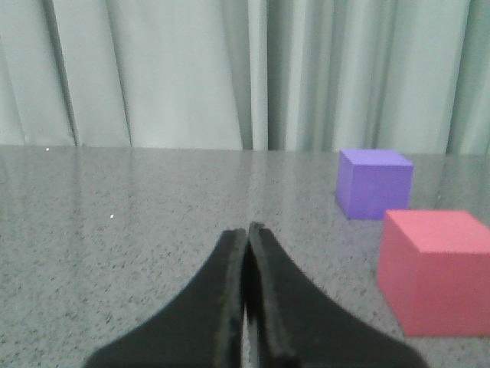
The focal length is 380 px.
Query: In which horizontal direction in the image should the gripper be moved to increase its clearance from the purple block near (375, 176)?
A. left
B. right
Result: A
Query: If you had to move the pink-red block near (434, 252) by hand to line it up with the gripper, which sideways direction in the image would you move it?
A. right
B. left
Result: B
Query: Which direction on screen, down or up, brings the purple block near (375, 176) to the pink-red block near (434, 252)?
A. down
B. up
Result: A
Query: Is the purple block near (375, 176) supposed to come closer to the camera or go farther from the camera to get to the pink-red block near (434, 252)?
A. closer
B. farther
Result: A
